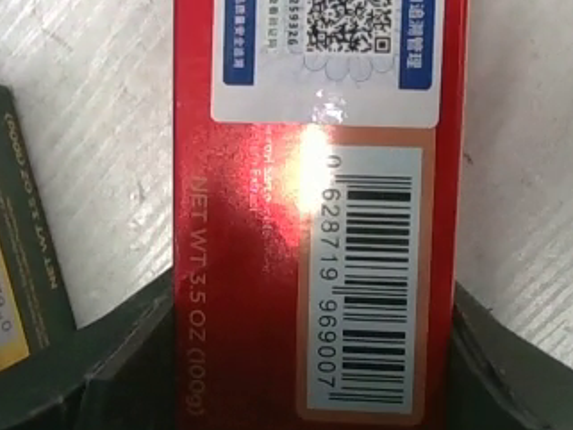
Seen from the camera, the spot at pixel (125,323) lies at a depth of 109 mm.
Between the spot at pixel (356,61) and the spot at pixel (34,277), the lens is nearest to the spot at pixel (356,61).
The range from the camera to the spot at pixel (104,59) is 158 mm.
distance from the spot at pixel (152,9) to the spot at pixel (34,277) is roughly 63 mm
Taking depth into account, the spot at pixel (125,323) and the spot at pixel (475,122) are 83 mm apart.
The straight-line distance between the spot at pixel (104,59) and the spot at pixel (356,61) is 72 mm.
